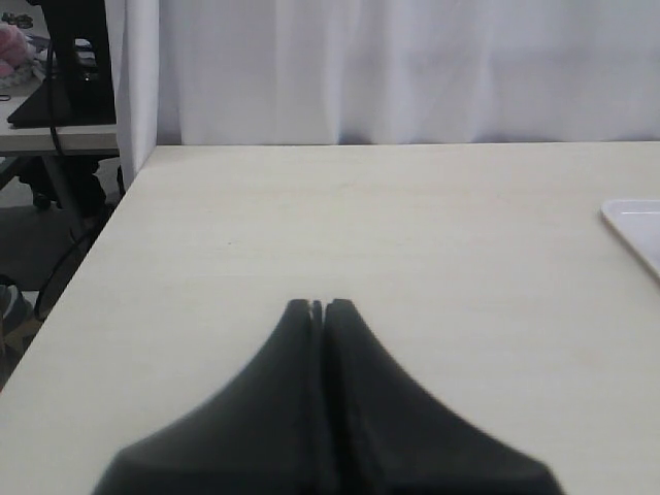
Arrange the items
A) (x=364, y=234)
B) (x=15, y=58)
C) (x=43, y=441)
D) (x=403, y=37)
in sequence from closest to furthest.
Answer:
(x=43, y=441) < (x=364, y=234) < (x=403, y=37) < (x=15, y=58)

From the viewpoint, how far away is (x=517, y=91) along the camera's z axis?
64.7 cm

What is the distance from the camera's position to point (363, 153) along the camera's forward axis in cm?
65.8

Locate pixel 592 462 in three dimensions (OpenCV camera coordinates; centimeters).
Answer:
(15.4, 13.9, 29.9)

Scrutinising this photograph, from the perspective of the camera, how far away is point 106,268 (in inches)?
18.00

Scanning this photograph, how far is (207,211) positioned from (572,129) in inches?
19.12

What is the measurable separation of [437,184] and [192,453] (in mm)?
556

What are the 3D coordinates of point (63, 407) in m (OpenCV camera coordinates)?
(-0.172, 0.119, 0.333)

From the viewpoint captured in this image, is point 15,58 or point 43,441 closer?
point 43,441

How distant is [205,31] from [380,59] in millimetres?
207

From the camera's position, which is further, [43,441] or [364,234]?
[364,234]

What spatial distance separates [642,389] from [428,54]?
426 millimetres

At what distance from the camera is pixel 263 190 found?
0.58 meters

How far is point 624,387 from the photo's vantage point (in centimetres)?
34.5

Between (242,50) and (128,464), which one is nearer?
(128,464)

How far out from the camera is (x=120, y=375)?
0.35 metres

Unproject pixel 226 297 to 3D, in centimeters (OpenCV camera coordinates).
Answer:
(-8.4, 6.1, 42.3)

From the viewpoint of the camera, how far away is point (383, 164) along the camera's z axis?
2.074 feet

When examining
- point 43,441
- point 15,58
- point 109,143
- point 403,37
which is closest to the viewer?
point 43,441

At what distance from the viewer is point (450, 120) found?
663 millimetres

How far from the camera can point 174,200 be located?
1.832 ft

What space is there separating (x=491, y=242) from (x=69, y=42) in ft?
2.05

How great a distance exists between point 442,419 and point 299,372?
0.93 inches
